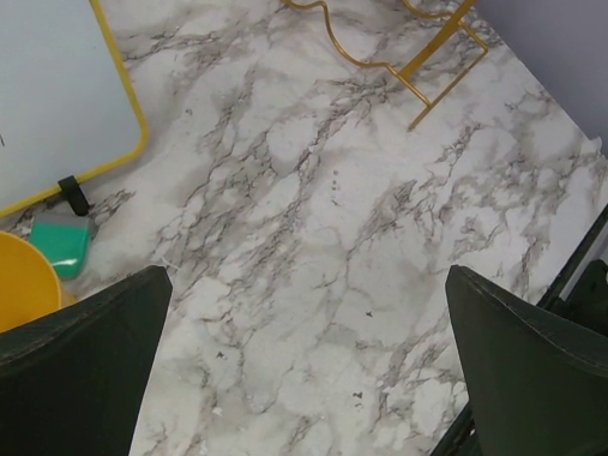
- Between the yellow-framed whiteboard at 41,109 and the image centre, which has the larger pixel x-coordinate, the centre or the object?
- The centre.
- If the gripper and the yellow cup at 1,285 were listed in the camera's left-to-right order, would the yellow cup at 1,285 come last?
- No.
